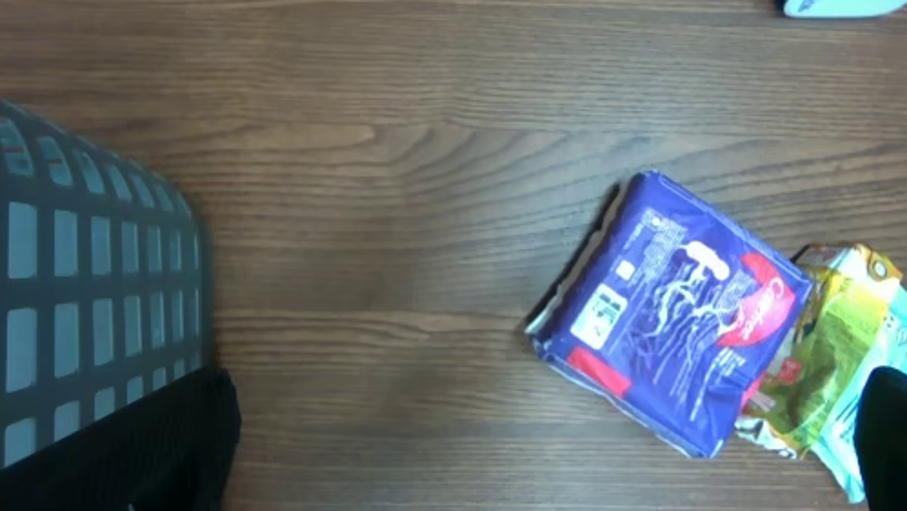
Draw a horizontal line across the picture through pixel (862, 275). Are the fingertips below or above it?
below
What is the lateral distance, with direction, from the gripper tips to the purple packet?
right by 72 mm
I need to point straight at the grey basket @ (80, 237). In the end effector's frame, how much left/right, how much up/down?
left by 182 mm; down by 47 mm
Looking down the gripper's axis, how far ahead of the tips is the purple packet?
200 mm
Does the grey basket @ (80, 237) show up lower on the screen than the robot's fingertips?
no
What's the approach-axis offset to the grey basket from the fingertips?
130 mm
